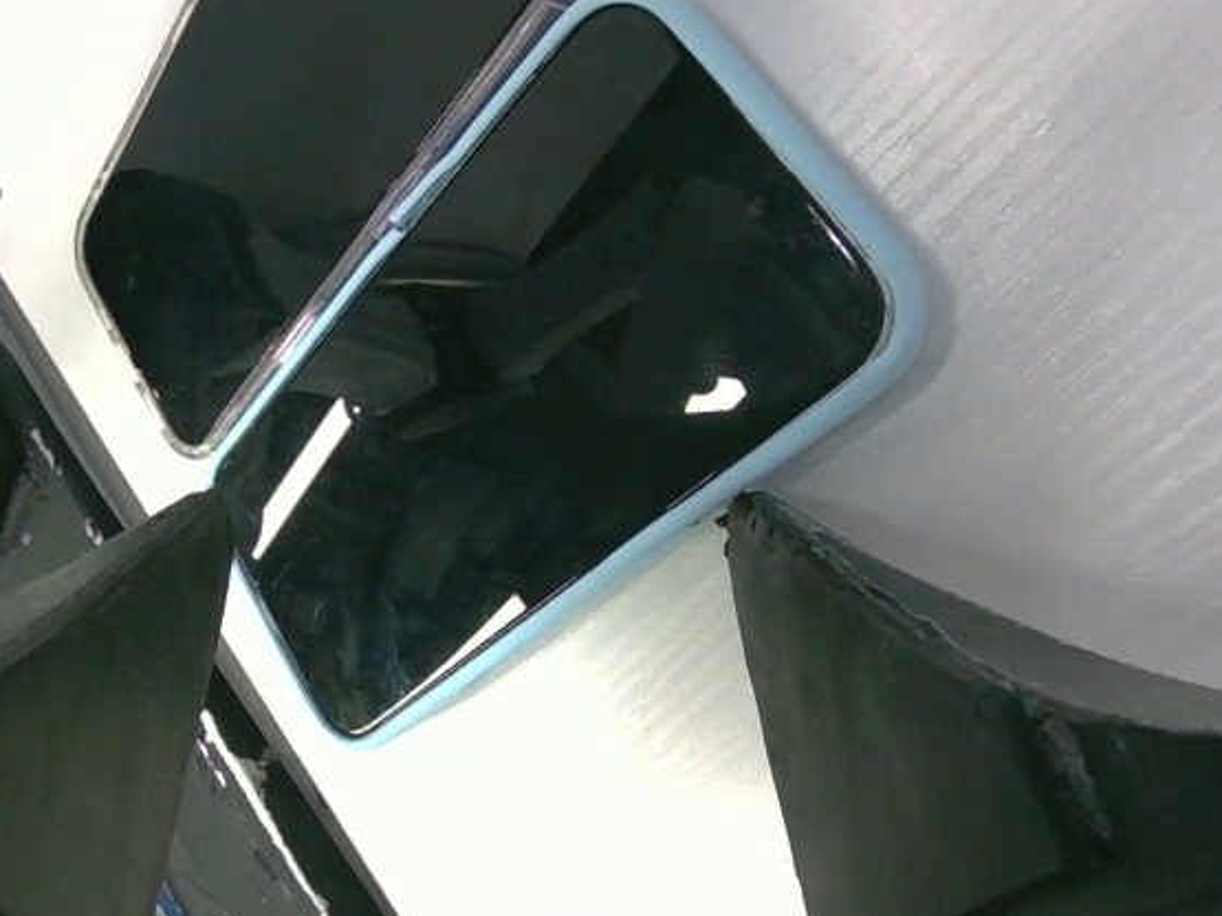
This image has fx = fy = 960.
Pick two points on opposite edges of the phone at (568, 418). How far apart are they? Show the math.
Actual size ≈ 7.7 cm
Edge pixels: (404, 199), (667, 550)
Apparent size = √((667 − 404)² + (550 − 199)²) = 439 px
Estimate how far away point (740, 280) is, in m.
0.138
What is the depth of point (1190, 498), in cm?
11.7
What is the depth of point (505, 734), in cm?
18.9
